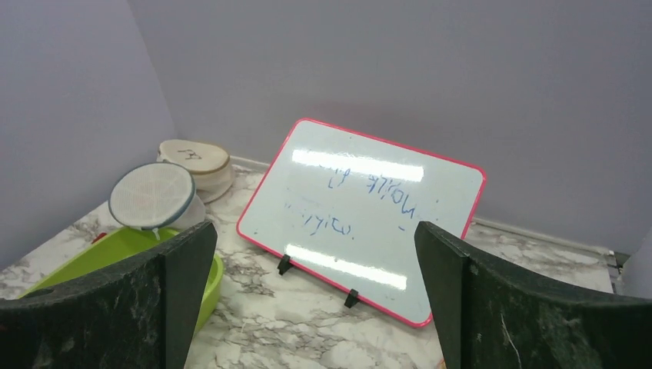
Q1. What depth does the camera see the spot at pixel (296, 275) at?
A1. It's roughly 64.4 centimeters from the lens.

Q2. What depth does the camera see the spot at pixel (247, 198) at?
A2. It's roughly 83.0 centimeters from the lens.

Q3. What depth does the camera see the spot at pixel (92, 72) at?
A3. It's roughly 78.7 centimeters from the lens.

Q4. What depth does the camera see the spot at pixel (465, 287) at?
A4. It's roughly 9.6 centimeters from the lens.

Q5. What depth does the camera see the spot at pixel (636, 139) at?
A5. It's roughly 54.6 centimeters from the lens.

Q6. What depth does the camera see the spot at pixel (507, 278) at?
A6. It's roughly 8.1 centimeters from the lens.

